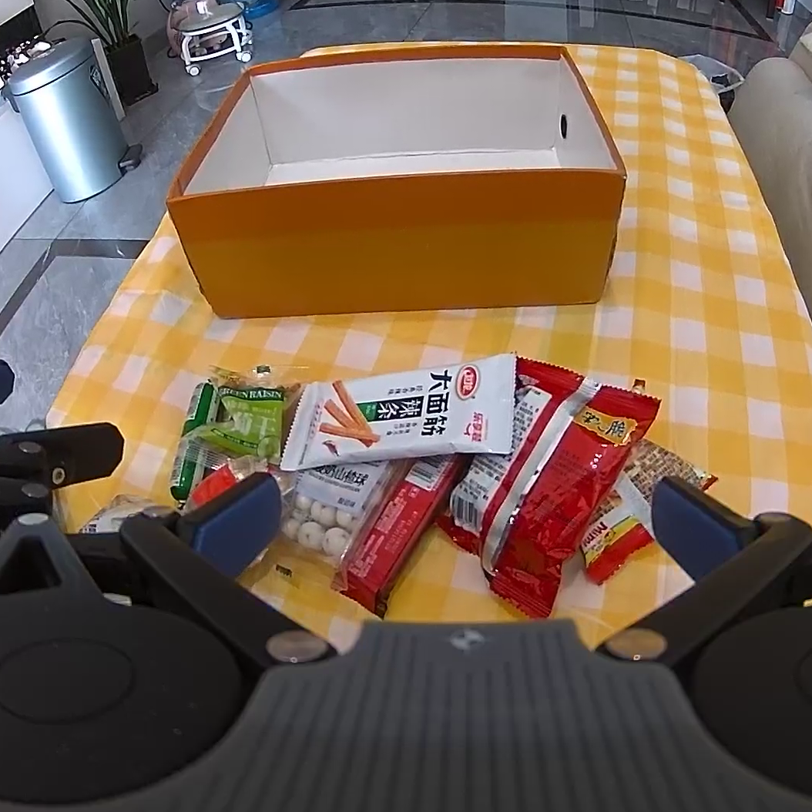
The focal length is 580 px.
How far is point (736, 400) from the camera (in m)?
0.358
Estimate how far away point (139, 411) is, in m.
0.359
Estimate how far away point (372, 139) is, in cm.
52.8
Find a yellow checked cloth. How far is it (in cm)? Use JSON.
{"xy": [701, 312], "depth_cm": 41.0}
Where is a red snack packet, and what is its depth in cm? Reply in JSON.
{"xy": [521, 510], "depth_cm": 27.0}
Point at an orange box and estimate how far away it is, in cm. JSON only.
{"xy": [397, 176], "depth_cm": 32.8}
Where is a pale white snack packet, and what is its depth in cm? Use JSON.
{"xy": [436, 409], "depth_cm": 30.7}
